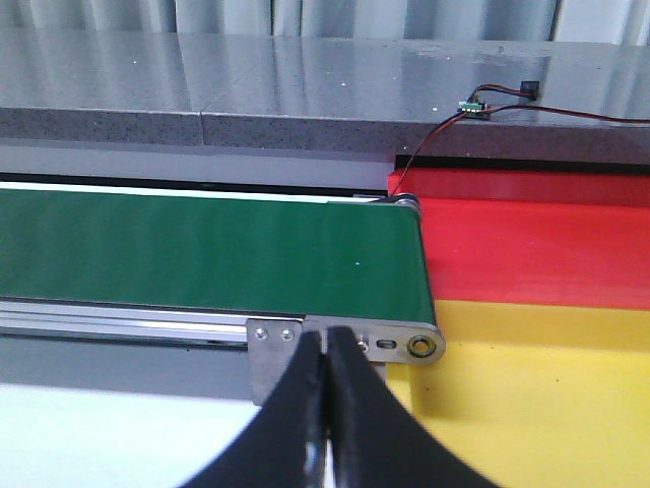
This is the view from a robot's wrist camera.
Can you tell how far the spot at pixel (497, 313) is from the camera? 36.3 cm
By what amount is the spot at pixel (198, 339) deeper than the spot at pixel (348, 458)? 23.3 cm
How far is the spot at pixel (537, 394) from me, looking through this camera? 32.5 cm
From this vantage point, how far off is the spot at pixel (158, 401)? 32.4 cm
